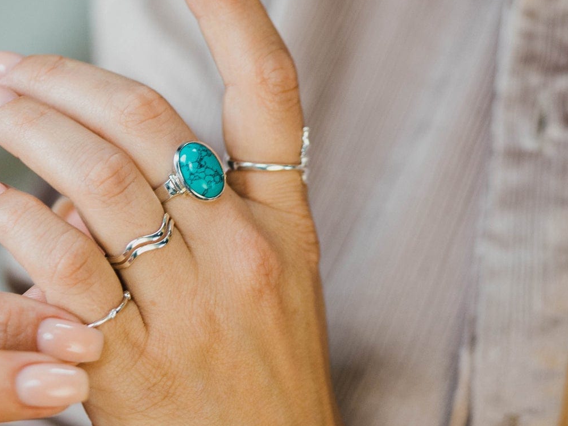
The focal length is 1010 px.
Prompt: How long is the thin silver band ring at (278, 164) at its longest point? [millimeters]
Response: 21

